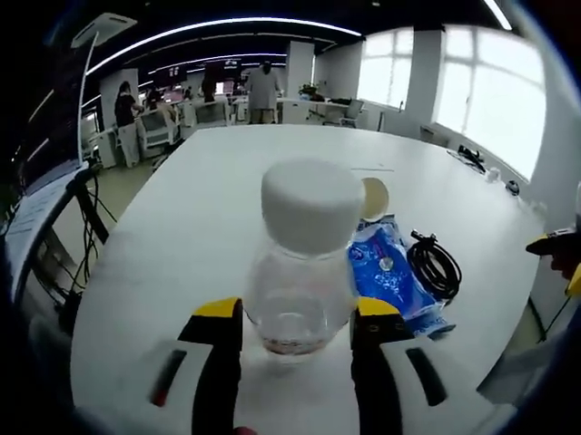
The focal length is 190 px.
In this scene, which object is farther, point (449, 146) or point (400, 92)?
point (400, 92)

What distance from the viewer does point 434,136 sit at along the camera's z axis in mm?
1730

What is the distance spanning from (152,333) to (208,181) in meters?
0.345

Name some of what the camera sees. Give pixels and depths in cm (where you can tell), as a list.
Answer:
- coiled black cable (436, 263)
- tipped paper cup (374, 198): 27.9 cm
- blue packet (386, 272): 20.8 cm
- clear plastic bottle (300, 272)
- white table (182, 236): 26.7 cm

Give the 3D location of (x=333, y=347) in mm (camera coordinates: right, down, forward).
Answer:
(38, 135, 160)

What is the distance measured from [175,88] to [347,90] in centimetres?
414.7

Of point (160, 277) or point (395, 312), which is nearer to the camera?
point (395, 312)

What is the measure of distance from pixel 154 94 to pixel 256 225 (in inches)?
106.12

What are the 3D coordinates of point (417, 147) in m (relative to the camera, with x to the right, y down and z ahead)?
(0.720, -0.405, 0.925)

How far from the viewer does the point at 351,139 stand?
796 millimetres

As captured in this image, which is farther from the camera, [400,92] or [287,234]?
[400,92]

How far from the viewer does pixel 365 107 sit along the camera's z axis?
3.563m

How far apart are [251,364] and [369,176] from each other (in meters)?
0.490

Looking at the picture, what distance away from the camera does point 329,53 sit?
457.3 cm

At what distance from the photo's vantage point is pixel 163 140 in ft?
6.321

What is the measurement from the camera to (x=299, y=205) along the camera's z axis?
5.6cm

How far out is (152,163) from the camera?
7.810 ft

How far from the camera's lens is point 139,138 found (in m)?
2.102
